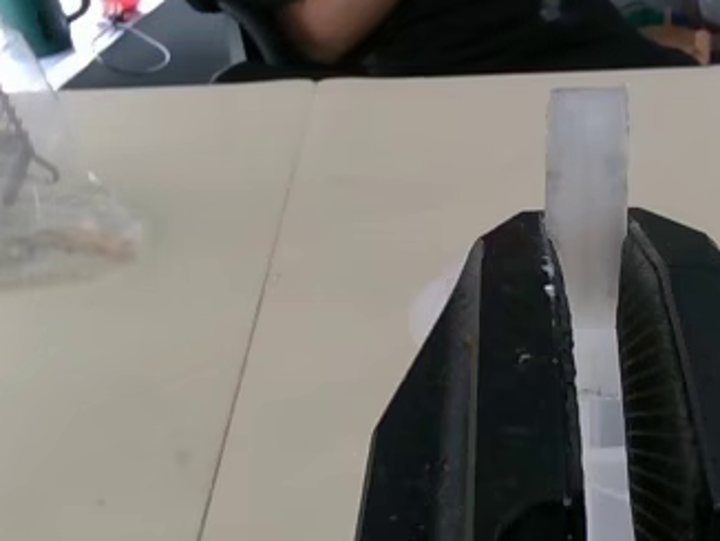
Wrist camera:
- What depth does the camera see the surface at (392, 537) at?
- 6.3 cm
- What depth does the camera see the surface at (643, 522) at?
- 7.1 cm
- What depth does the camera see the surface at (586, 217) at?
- 9.2 cm
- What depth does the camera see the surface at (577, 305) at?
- 9.4 cm
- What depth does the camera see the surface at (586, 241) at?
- 9.2 cm
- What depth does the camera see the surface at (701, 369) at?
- 6.6 cm
